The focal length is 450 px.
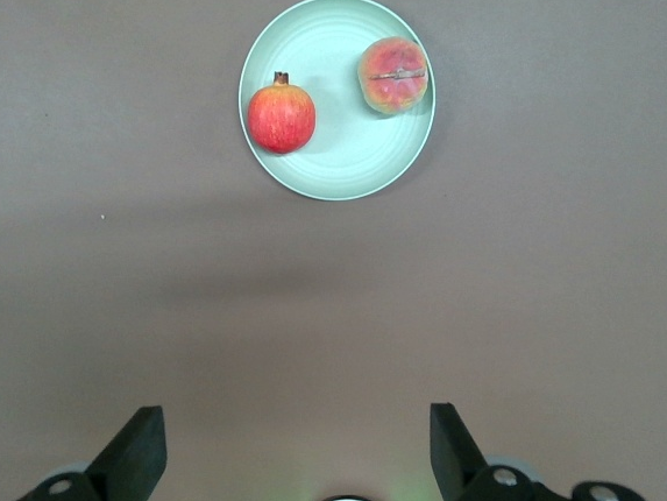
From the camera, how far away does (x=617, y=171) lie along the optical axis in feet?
1.753

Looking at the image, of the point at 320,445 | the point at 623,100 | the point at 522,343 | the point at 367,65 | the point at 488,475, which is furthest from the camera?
the point at 320,445

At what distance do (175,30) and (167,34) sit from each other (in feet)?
0.036

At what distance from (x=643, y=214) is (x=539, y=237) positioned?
4.82 inches

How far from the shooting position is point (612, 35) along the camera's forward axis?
496mm

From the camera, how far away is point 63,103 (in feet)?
1.832

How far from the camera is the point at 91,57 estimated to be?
541 mm

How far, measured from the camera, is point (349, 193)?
1.785ft

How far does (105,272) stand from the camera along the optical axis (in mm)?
616

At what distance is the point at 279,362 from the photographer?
2.080 feet

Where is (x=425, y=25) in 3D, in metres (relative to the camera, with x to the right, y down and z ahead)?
(0.105, -0.257, 0.510)

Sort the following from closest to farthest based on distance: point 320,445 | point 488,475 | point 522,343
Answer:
point 488,475 → point 522,343 → point 320,445

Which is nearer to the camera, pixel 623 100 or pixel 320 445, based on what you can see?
pixel 623 100

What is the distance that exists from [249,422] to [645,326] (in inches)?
21.84

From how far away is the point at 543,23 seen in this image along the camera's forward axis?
50.0cm

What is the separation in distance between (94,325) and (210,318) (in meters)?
0.172

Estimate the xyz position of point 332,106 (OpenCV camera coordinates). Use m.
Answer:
(-0.002, -0.172, 0.536)

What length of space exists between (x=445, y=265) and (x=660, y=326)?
0.951 feet

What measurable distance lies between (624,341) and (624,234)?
146mm

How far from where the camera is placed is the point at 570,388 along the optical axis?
2.014 feet

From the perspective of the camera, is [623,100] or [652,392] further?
[652,392]

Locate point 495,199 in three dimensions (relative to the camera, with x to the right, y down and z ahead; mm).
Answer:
(199, -62, 554)

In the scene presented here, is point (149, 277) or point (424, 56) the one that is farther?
point (149, 277)
